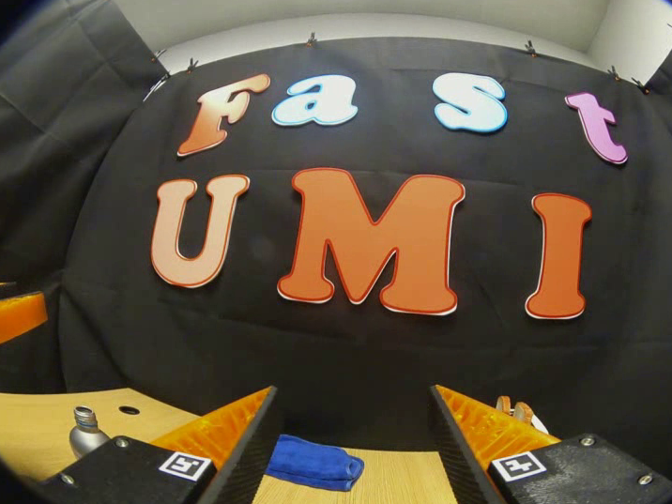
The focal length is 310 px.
Question: I'd like the distance from the camera to the surface at (x=404, y=336). Answer in centimeters.
Answer: 52.1

Question: What distance separates the surface at (x=167, y=452) from the camera? Answer in centimeters.
Answer: 6.3

Question: Camera distance of the surface at (x=340, y=301)? Answer in centimeters.
Answer: 55.2

